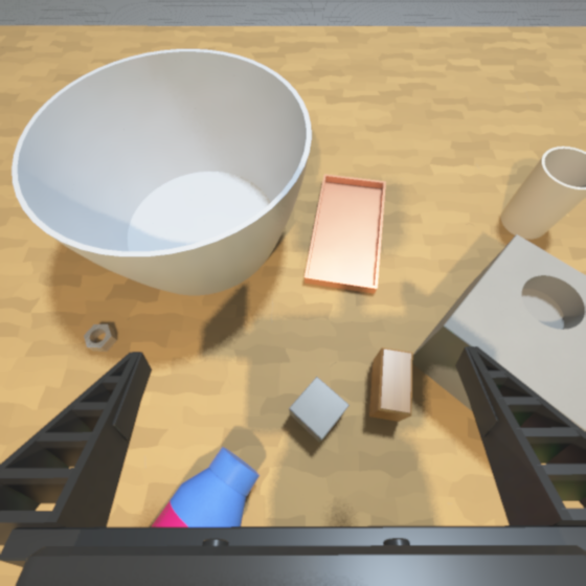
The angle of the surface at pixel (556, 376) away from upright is 90°.
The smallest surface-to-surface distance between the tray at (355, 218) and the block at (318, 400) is 9 centimetres.
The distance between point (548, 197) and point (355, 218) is 16 centimetres.
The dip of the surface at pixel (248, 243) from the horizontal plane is 79°.
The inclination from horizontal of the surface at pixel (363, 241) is 0°.
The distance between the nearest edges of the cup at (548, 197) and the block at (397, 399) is 17 centimetres.
